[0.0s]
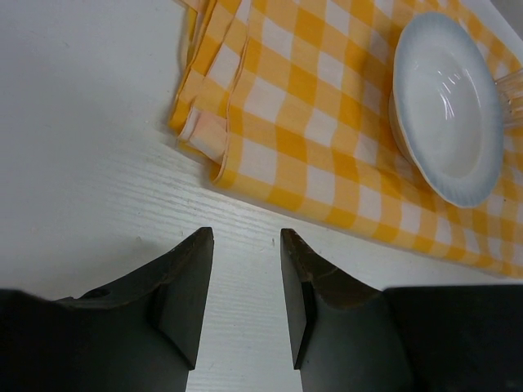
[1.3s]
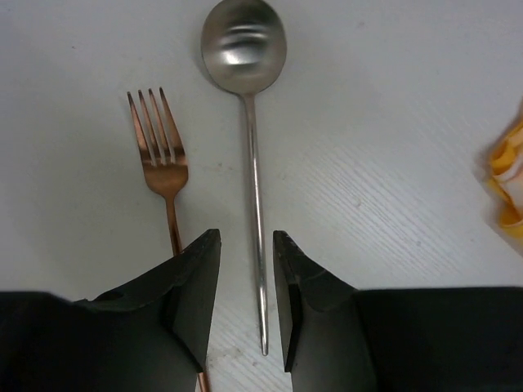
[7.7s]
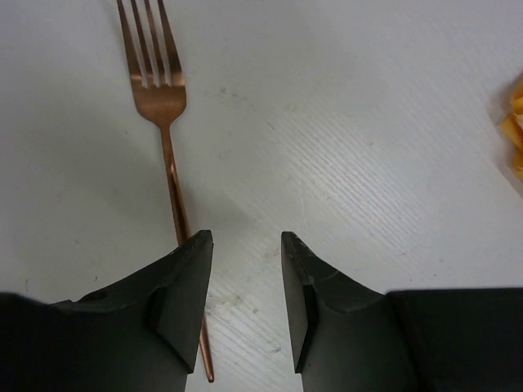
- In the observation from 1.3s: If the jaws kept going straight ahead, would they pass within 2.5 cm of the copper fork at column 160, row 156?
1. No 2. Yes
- 1
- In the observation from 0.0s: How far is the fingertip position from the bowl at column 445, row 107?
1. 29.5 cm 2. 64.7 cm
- 1
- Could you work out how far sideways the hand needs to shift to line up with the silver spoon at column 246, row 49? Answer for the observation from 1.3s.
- 0.3 cm to the left
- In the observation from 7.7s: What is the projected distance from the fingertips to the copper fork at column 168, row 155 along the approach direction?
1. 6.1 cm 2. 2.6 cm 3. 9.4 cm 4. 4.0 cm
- 4
